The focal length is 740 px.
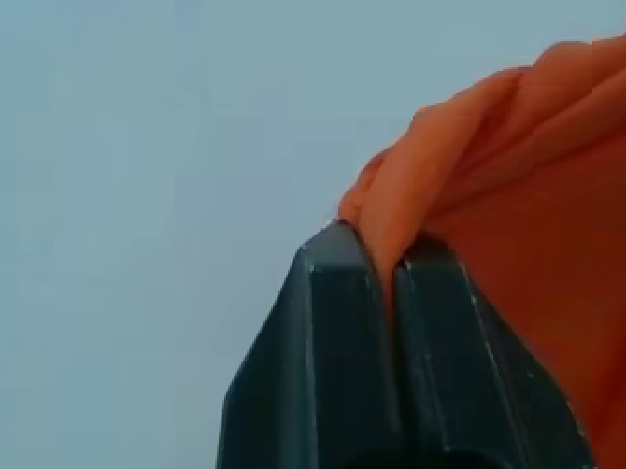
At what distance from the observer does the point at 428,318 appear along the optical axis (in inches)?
2.86

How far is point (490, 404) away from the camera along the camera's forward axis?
2.59 inches

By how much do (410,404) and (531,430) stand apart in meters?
0.011

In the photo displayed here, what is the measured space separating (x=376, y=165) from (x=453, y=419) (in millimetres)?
51

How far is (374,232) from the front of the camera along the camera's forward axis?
0.087m

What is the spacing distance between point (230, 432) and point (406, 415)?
16 mm

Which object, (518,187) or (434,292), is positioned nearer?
(434,292)

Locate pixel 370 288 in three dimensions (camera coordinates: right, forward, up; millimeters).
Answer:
(6, 74, -5)

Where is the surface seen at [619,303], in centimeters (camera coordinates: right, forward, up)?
(5.2, 12.6, -1.2)

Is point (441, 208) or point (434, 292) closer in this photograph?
point (434, 292)

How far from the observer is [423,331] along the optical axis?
0.234ft

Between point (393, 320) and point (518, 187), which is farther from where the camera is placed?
point (518, 187)

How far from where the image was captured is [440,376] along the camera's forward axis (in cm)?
6.8

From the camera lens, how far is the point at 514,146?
92 mm

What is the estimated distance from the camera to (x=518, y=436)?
2.51 inches

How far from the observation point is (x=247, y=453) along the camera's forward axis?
67 mm

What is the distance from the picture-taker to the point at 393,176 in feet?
0.285

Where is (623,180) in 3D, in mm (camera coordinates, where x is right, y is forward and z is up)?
(45, 107, 8)

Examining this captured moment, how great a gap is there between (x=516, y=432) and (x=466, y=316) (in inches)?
0.51
